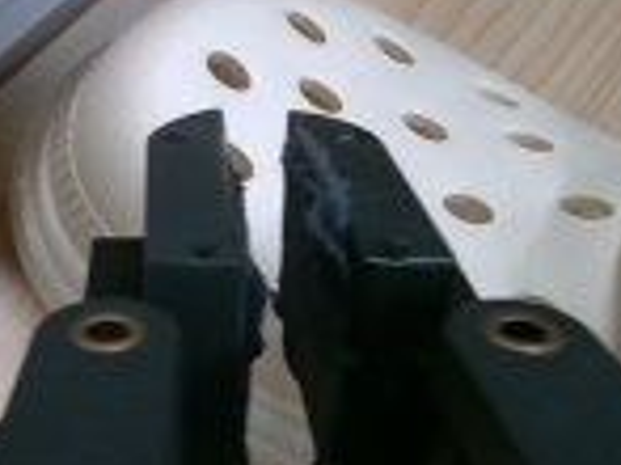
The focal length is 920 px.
How far away from the viewer does the cream clog seen at column 454, row 196 sit? In millimeters, please. A rough figure will do. -> ~178 millimetres.
distance from pixel column 614, row 344 to pixel column 103, row 378? In millimeters, please. A rough figure will do. -> ~114 millimetres.
Camera distance of pixel column 314, row 200? In millimeters, please. A rough figure will do. -> ~92 millimetres.
pixel column 154, row 69 or pixel column 297, row 450 nearer to camera -> Pixel column 154, row 69.
Which is the far one, pixel column 500, row 150 or pixel column 103, row 378? -> Pixel column 500, row 150.
what is distance of pixel column 614, row 344 to the camera
In millimeters, please. A rough figure will do. -> ~159 millimetres.
Tell me how far it is between pixel column 116, row 348 and the cream clog seen at column 454, row 196. In millimeters, please. A rough figure will do. -> ~118 millimetres.
